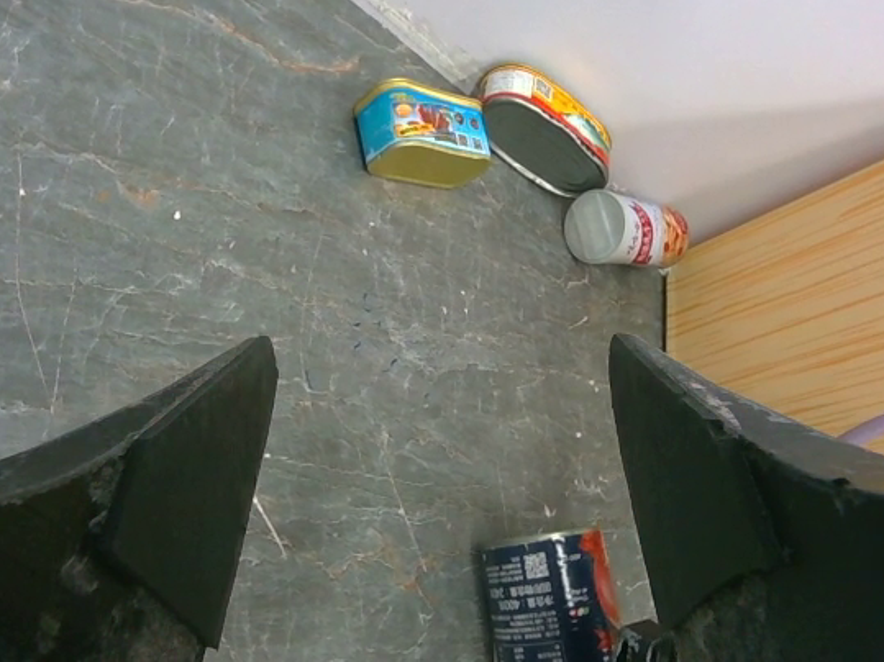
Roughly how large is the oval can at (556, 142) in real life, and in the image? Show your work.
Actual span: about 14.4 cm
Edge pixels: (480, 81), (606, 182)
Span in the image = sqrt((606 - 480)^2 + (182 - 81)^2) = 161 px
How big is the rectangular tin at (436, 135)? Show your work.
Actual span: about 9.9 cm
Edge pixels: (357, 121), (489, 145)
Span in the image = sqrt((489 - 357)^2 + (145 - 121)^2) = 134 px
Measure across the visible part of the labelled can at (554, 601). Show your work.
Actual span: about 7.4 cm
Edge pixels: (489, 611), (614, 592)
Span in the image = sqrt((614 - 489)^2 + (611 - 592)^2) = 126 px
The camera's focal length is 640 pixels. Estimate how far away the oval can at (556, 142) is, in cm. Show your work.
Distance from the camera = focal length * actual span / span in the image = 640 * 14.4 / 161 = 57.2 cm
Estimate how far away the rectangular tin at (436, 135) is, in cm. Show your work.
Distance from the camera = focal length * actual span / span in the image = 640 * 9.9 / 134 = 47.3 cm
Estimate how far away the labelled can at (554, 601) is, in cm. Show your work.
Distance from the camera = focal length * actual span / span in the image = 640 * 7.4 / 126 = 37.6 cm
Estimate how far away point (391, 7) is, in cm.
53.3
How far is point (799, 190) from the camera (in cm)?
61.9
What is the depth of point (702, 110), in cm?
56.4
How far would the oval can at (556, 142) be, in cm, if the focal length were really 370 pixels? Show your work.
Distance from the camera = focal length * actual span / span in the image = 370 * 14.4 / 161 = 33.1 cm
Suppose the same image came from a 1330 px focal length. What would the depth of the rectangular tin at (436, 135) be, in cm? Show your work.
Distance from the camera = focal length * actual span / span in the image = 1330 * 9.9 / 134 = 98.3 cm
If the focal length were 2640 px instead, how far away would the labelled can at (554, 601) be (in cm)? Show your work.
Distance from the camera = focal length * actual span / span in the image = 2640 * 7.4 / 126 = 155.0 cm
